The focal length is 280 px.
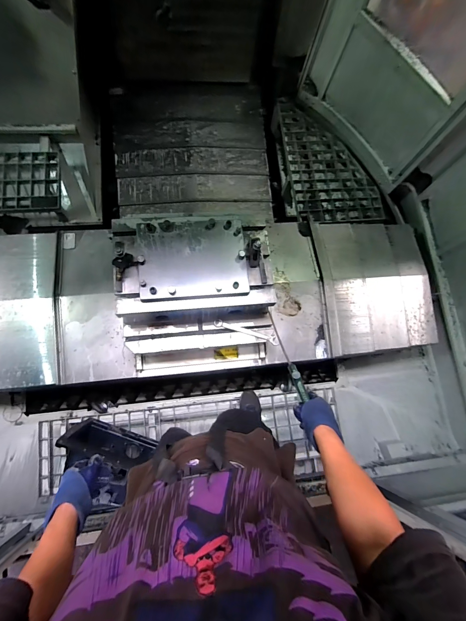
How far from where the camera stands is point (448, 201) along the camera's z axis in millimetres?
1525

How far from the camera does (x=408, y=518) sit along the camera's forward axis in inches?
30.33

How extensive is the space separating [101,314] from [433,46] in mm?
2585

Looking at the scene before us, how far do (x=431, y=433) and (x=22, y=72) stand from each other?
9.876 feet

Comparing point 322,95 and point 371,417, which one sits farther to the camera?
point 322,95

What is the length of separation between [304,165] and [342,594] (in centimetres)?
201.5

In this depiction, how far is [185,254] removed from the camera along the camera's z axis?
1046 mm

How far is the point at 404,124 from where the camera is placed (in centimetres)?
149.3

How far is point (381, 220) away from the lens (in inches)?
67.02

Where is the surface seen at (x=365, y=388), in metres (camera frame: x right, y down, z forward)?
(0.750, 0.457, 1.600)

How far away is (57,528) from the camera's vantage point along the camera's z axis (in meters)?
0.402

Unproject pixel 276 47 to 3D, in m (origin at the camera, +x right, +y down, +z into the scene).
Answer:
(0.235, -1.414, 1.719)

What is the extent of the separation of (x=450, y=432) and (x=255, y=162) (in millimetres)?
1868

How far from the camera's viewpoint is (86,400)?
158.3cm

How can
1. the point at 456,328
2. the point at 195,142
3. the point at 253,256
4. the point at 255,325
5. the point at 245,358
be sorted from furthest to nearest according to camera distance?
the point at 195,142, the point at 456,328, the point at 245,358, the point at 255,325, the point at 253,256

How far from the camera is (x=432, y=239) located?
1599mm

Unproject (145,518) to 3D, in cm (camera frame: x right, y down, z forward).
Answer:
(-9.5, 22.7, 28.3)

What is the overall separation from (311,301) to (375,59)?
3.808 ft

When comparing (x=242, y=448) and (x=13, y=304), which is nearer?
(x=242, y=448)

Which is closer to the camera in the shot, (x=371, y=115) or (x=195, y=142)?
(x=371, y=115)

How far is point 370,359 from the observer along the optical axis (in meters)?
1.635

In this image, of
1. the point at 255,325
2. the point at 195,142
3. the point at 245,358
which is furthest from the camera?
the point at 195,142

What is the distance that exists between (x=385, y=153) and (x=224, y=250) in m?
1.170
